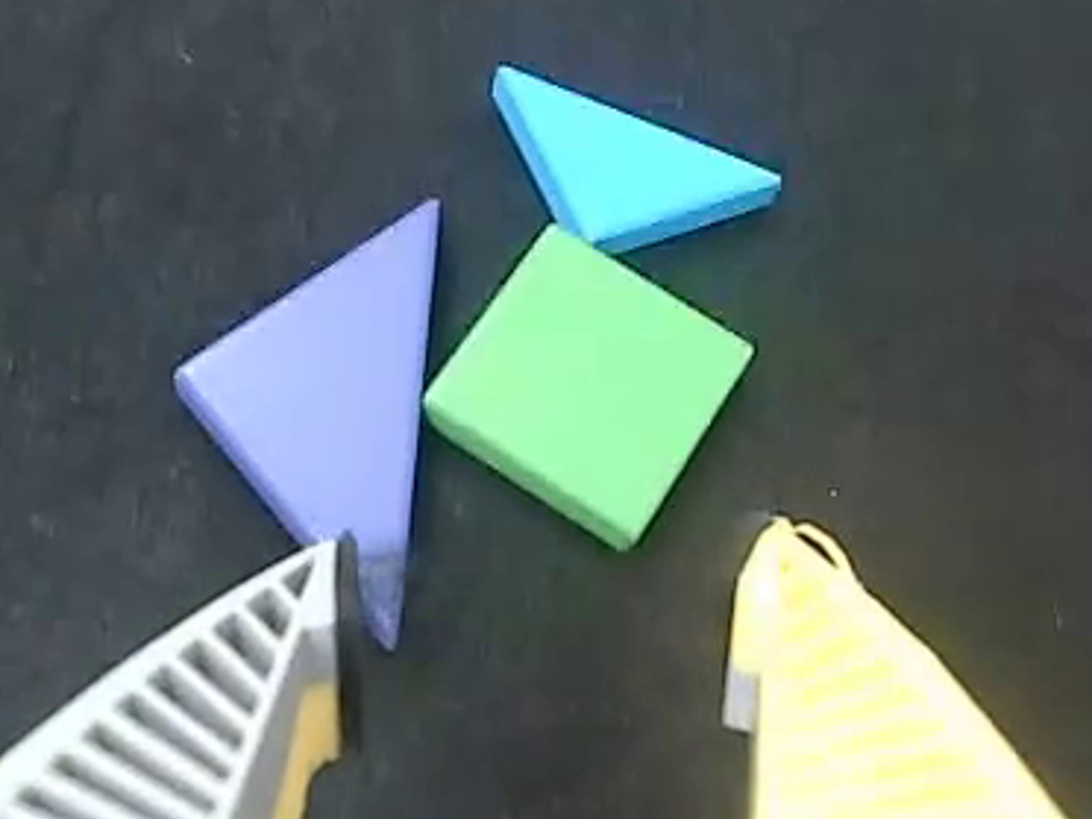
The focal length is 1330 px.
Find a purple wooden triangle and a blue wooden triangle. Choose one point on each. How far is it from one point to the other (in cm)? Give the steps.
Purple wooden triangle: pixel (330, 400), depth ≈ 18.1 cm
Blue wooden triangle: pixel (629, 165), depth ≈ 20.1 cm
Difference across the image ≈ 5.6 cm
Depth difference = 20.1 − 18.1 = 2.0 cm
Straight-line distance = √(difference across the image² + depth difference²) = √(5.6² + 2.0²) = 5.9 cm
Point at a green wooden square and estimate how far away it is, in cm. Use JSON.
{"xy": [585, 383], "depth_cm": 18.5}
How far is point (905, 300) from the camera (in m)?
0.20
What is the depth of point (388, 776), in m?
0.17
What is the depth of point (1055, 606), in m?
0.19
